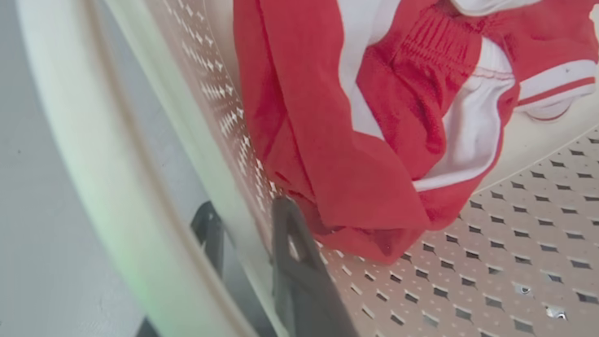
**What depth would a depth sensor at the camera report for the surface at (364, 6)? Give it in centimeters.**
Roughly 16.5 cm

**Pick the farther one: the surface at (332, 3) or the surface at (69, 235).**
The surface at (69, 235)

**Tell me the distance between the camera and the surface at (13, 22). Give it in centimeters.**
Roughly 41.0 cm

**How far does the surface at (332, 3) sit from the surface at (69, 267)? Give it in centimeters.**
Roughly 43.8 cm

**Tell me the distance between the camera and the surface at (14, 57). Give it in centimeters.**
Roughly 41.5 cm

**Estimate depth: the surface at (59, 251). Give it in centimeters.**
Roughly 44.9 cm

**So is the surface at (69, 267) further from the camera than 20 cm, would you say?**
Yes

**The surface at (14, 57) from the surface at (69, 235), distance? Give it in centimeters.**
Roughly 21.0 cm

